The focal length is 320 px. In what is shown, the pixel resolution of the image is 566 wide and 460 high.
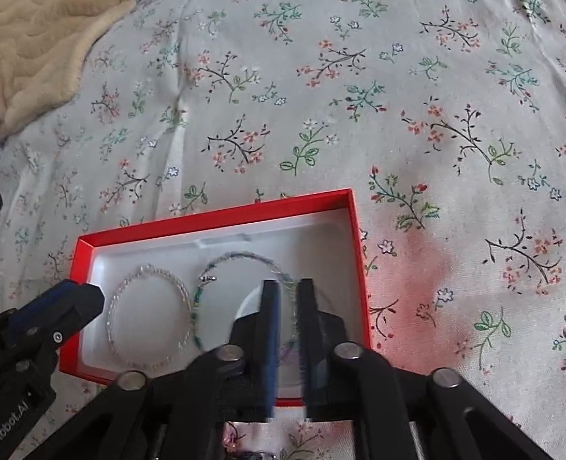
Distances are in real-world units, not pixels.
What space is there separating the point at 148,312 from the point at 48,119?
0.402 meters

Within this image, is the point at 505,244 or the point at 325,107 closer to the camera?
the point at 505,244

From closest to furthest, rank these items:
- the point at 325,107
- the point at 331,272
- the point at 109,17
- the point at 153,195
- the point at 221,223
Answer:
the point at 331,272 < the point at 221,223 < the point at 325,107 < the point at 153,195 < the point at 109,17

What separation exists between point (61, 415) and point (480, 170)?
378mm

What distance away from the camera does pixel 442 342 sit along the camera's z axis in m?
0.146

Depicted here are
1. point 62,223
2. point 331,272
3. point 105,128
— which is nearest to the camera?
point 331,272

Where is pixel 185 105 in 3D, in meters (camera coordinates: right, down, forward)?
(-0.095, -0.118, 0.279)

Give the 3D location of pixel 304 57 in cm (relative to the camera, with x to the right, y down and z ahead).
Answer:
(1.9, -15.0, 24.9)

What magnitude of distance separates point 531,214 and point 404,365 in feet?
0.390

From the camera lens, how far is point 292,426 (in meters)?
0.157

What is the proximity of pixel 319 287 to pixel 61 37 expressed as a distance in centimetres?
63.5

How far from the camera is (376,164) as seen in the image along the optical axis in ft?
0.661

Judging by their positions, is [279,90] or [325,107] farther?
[279,90]

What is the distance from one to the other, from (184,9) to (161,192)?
0.238 meters

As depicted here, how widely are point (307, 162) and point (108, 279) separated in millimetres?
159

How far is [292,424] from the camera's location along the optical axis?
6.20 inches

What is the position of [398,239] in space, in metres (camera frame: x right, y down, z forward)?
(0.069, 0.006, 0.182)

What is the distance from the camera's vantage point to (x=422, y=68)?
0.210 meters

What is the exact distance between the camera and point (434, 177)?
18.2cm

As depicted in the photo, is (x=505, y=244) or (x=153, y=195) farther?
(x=153, y=195)

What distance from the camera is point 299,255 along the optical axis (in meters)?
0.156

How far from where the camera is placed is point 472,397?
0.058 metres

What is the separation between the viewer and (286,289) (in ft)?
0.505
